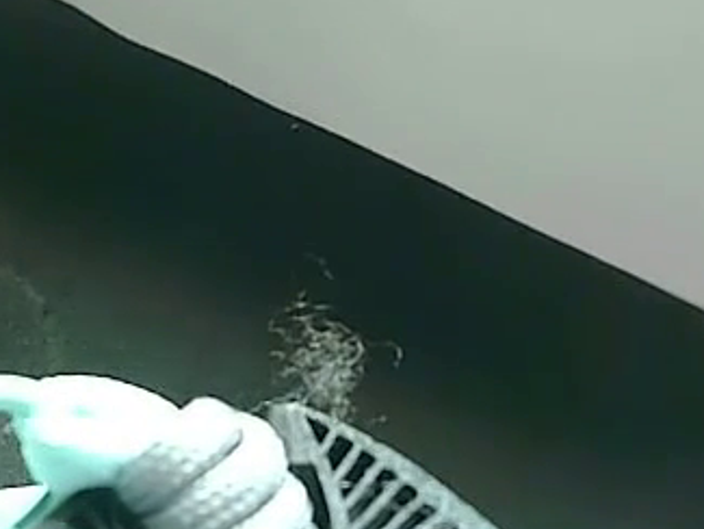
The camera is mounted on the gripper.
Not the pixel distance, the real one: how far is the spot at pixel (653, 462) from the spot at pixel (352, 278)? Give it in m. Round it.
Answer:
0.14 meters
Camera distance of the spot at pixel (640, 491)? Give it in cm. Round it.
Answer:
38 centimeters
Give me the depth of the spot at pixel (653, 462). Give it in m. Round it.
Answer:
0.38 meters
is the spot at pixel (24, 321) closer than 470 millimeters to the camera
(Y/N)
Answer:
Y
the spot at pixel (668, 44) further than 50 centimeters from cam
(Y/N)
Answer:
N
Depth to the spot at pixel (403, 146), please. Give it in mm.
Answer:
406 millimeters
